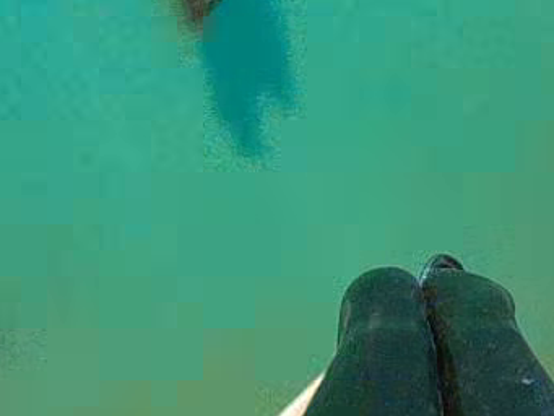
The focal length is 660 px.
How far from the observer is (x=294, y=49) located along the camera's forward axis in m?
0.169

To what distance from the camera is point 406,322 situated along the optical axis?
0.251 ft

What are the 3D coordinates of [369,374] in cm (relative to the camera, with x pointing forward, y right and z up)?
(6.7, 1.0, -1.7)

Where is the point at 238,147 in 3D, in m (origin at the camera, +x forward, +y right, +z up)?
(0.174, -0.010, 0.015)

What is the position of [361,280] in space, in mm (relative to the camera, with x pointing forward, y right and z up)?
(96, 12, -11)

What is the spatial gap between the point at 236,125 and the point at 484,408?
0.120 meters

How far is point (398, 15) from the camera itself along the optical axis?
18.0 centimetres

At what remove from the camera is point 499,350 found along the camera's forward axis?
2.78 inches

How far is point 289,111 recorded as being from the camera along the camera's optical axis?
0.580ft

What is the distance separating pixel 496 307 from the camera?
0.268 feet

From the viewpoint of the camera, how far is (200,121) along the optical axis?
167 millimetres

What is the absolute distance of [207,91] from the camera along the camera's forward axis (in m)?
0.163

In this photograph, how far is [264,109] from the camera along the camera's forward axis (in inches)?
6.81
